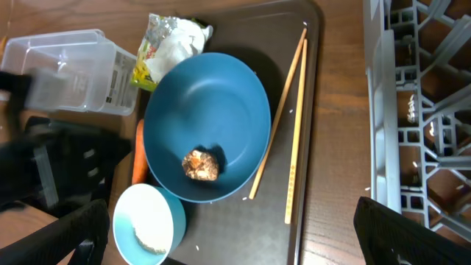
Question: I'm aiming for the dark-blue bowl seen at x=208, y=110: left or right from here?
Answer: Left.

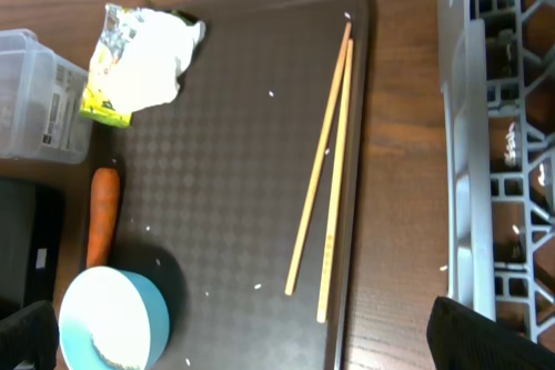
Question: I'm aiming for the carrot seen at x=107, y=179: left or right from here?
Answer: Left.

